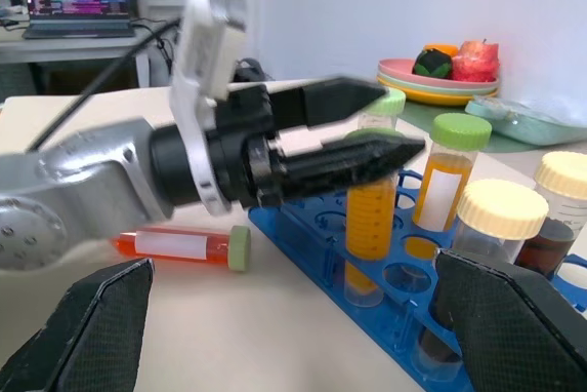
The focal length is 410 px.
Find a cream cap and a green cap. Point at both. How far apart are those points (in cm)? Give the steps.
Cream cap: pixel (501, 209), depth: about 17.8 cm
Green cap: pixel (456, 130), depth: about 25.2 cm
Gap across the image: about 5.8 cm
Depth gap = 25.2 - 17.8 = 7.4 cm
Distance = sqrt(gap across the image^2 + depth gap^2) = sqrt(5.8^2 + 7.4^2) = 9.4 cm
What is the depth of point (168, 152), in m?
0.217
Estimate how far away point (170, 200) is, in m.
0.231
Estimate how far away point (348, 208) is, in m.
0.254
